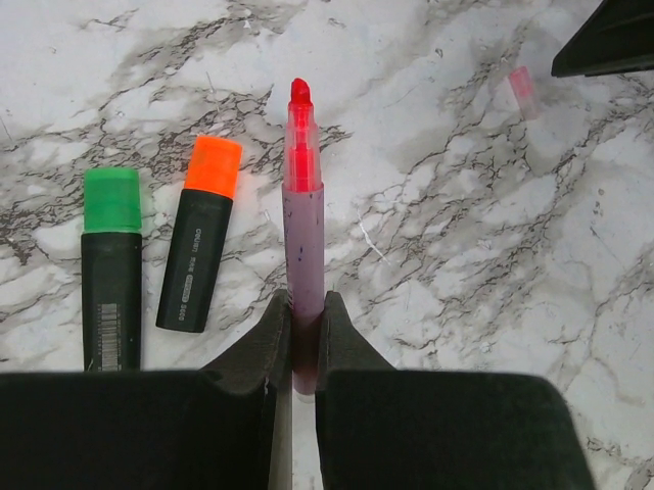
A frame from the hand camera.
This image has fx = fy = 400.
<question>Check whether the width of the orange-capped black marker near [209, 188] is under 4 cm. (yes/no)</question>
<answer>yes</answer>
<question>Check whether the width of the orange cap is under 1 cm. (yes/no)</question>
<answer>no</answer>
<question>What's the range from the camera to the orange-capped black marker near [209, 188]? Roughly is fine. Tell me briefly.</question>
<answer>21 cm.</answer>
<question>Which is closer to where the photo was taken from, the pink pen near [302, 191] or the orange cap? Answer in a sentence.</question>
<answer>I'd say the pink pen.</answer>
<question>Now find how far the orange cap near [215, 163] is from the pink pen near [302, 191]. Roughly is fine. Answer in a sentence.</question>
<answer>That's roughly 13 cm.</answer>
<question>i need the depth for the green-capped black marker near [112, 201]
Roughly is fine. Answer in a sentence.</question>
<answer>The green-capped black marker near [112, 201] sits about 20 cm away.</answer>
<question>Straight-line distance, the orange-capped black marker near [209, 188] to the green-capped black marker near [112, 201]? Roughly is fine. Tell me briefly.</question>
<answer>Around 5 cm.</answer>
